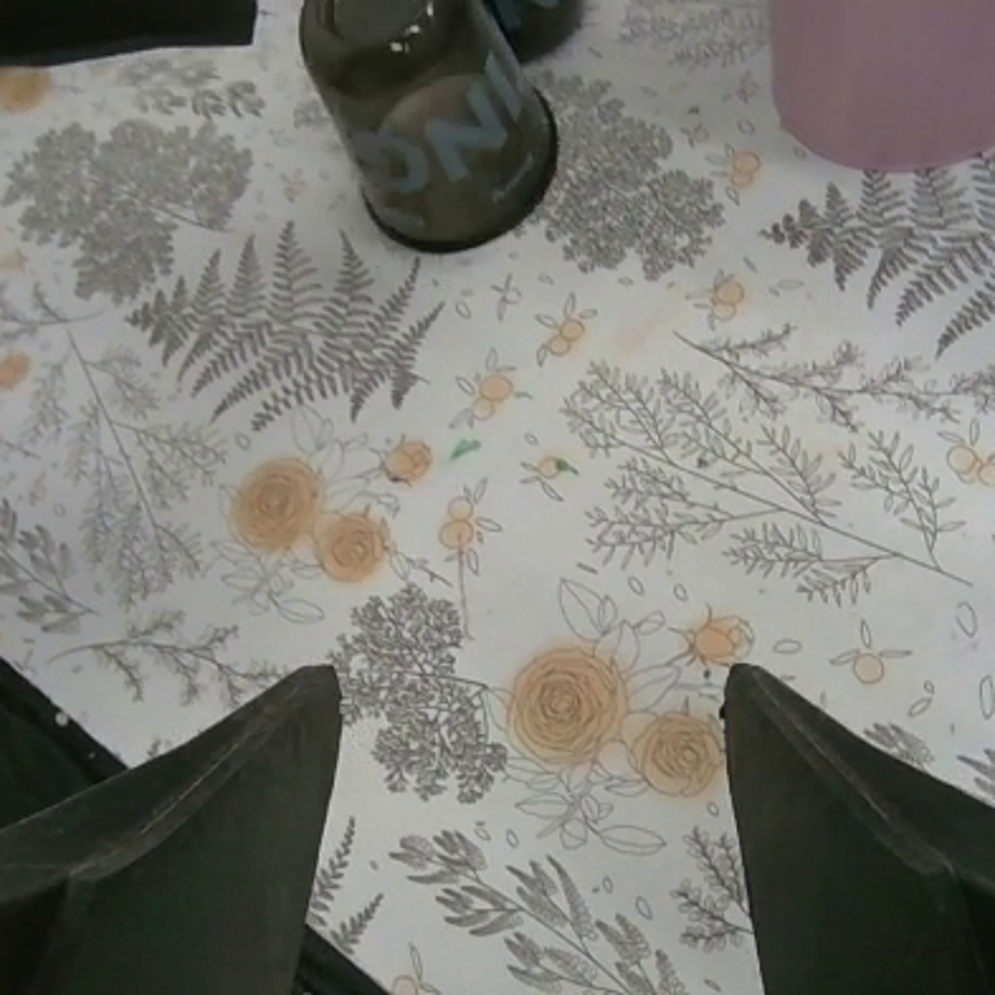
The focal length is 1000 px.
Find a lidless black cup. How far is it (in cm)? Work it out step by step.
Pixel: (431, 102)
Edges: (339, 129), (513, 53)
Size in pixels = √((513 − 339)² + (129 − 53)²) = 190 px
Actual size ≈ 7.1 cm
Depth = focal length × actual size / size in pixels = 1000 × 7.1 / 190 = 37.4 cm
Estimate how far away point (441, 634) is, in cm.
35.5
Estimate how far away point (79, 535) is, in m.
0.419
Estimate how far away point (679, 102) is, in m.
0.409
